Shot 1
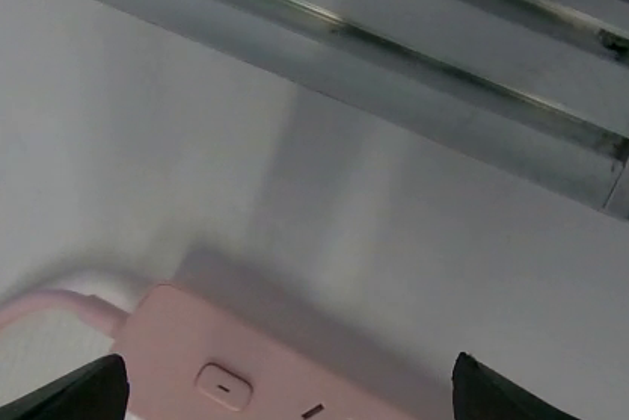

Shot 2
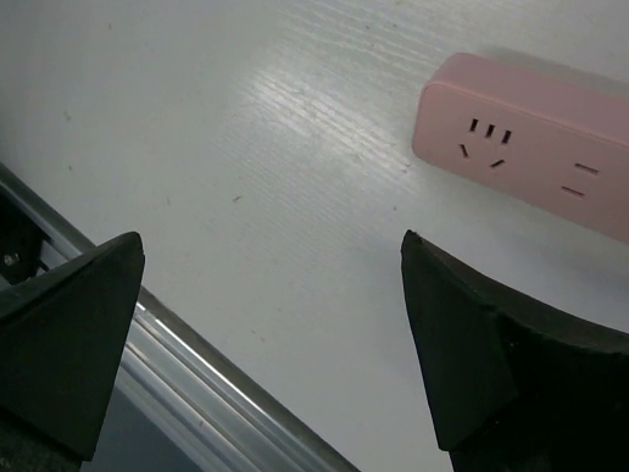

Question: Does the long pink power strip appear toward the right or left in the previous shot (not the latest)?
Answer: left

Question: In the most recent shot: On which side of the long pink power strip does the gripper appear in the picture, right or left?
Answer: left

